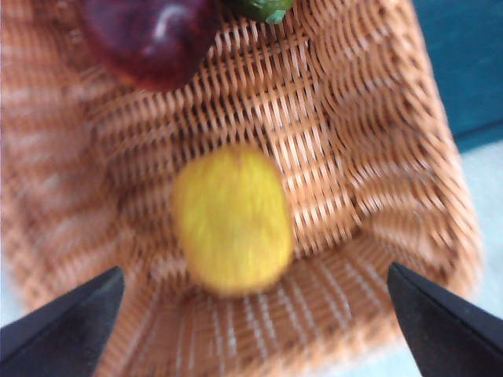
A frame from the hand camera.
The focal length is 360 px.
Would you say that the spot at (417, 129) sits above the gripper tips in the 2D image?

Yes.

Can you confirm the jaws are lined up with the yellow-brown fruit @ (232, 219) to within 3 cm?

yes

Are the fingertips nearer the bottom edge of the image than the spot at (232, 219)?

Yes.

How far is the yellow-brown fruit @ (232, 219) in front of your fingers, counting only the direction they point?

Roughly 47 mm ahead of the tips.

